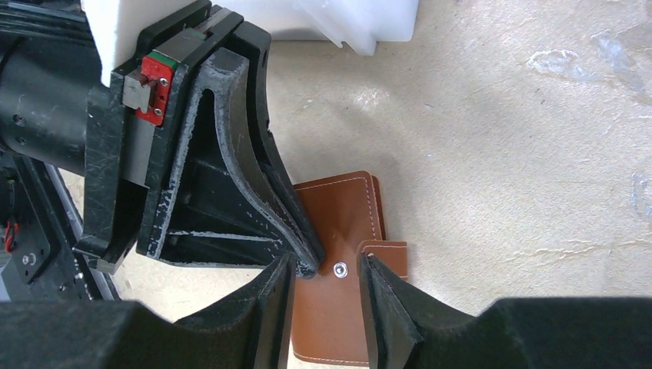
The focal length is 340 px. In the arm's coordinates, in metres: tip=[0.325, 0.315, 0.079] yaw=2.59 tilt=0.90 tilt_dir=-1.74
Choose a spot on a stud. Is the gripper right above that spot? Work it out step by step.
Stud: at (339, 267)
Spot straight below the gripper: (357, 237)
Error right in the picture: about -0.011 m
Error up in the picture: about -0.017 m
Picture right, in the arm's axes = (cos(yaw), sin(yaw)) = (cos(2.59), sin(2.59)) = (-0.852, 0.524)
Picture up, in the arm's axes = (-sin(yaw), cos(yaw)) = (-0.524, -0.852)
Move = error right * picture right + error up * picture up = -0.011 * (-0.852, 0.524) + (-0.017) * (-0.524, -0.852) = (0.018, 0.009) m
Goal = tip + move = (0.325, 0.315) + (0.018, 0.009) = (0.343, 0.324) m
Length of the move = sqrt(0.018^2 + 0.009^2) = 0.02012 m
Lined up (within 0.02 m)? 0.02012 >= 0.02, so no
